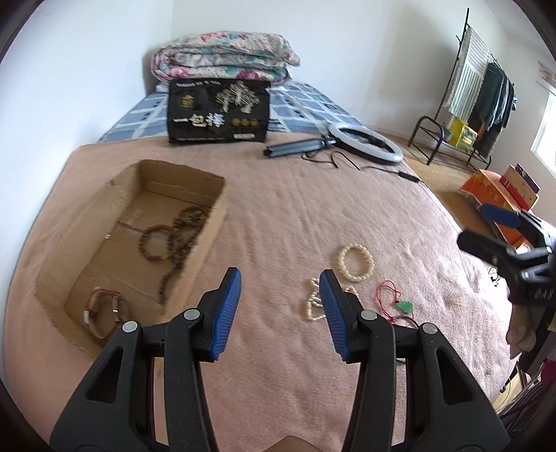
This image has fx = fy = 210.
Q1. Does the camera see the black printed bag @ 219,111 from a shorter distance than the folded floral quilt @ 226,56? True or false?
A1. True

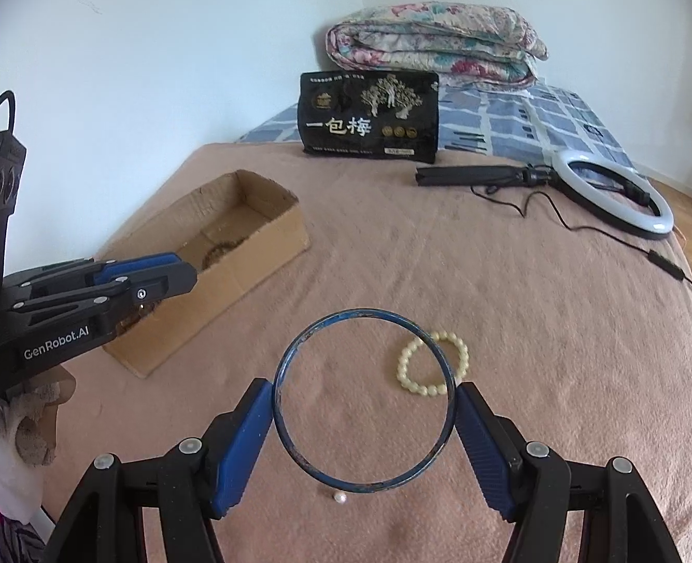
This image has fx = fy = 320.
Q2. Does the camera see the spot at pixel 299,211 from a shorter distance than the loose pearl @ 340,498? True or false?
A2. False

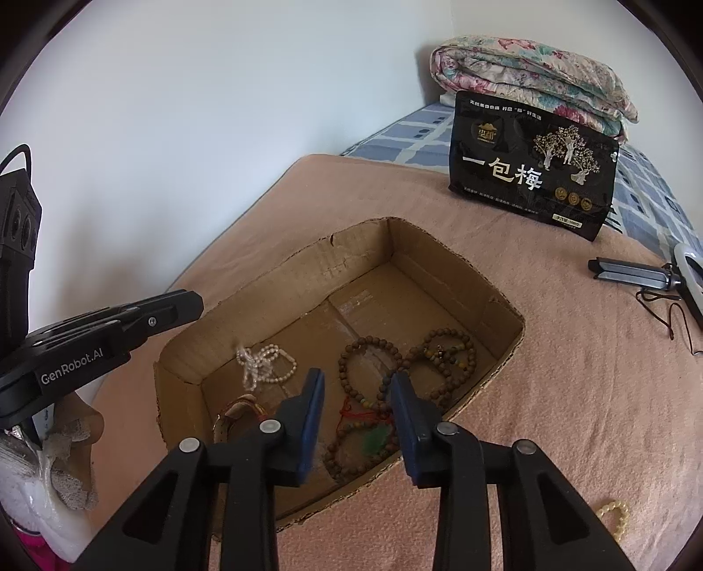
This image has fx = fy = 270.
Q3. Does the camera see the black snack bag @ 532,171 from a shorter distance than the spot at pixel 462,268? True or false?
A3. False

